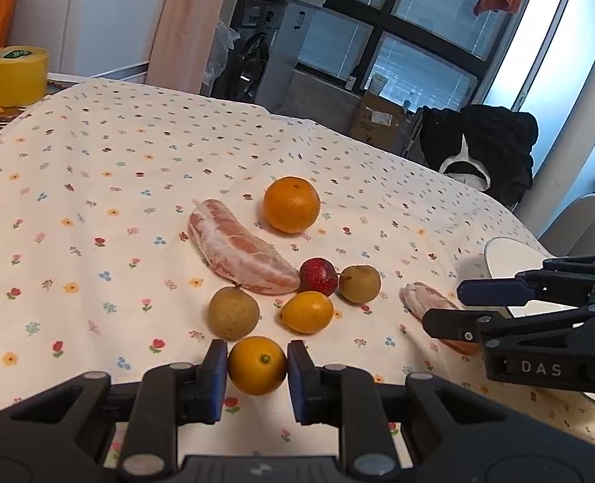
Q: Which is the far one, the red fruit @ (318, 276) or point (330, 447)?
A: red fruit @ (318, 276)
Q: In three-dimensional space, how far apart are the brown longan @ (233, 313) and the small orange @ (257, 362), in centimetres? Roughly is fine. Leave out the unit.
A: 6
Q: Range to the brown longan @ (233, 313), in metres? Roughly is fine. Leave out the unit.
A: 0.19
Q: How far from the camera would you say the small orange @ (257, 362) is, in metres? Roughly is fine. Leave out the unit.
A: 0.14
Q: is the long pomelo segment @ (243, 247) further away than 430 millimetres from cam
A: No
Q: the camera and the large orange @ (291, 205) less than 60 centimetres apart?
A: Yes
